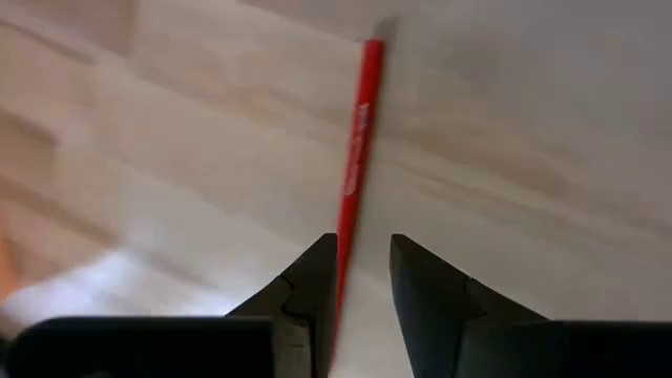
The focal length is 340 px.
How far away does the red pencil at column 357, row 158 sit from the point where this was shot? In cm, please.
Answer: 13.7 cm, roughly.
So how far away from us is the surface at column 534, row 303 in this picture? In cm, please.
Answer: 13.5 cm, roughly.
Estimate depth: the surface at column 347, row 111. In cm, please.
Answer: Approximately 13.3 cm.
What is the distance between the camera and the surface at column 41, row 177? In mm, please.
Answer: The camera is 197 mm from the surface at column 41, row 177.
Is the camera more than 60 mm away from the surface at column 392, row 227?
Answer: yes
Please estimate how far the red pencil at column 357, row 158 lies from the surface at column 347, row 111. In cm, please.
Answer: The distance is about 1.9 cm.
